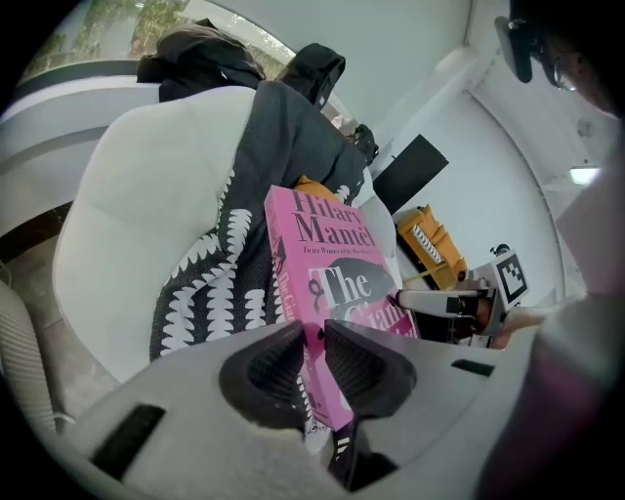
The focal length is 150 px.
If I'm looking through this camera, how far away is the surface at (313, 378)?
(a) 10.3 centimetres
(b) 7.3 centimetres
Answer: (a) 10.3 centimetres
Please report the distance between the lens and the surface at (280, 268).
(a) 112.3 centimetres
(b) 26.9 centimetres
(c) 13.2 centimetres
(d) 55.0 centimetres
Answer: (c) 13.2 centimetres
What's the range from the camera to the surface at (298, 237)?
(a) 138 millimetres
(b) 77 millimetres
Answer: (a) 138 millimetres
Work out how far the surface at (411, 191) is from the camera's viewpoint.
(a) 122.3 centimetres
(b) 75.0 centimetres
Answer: (a) 122.3 centimetres
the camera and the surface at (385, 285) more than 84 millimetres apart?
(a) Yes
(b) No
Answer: (a) Yes
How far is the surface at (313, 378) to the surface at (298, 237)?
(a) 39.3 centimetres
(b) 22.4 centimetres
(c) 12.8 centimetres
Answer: (c) 12.8 centimetres
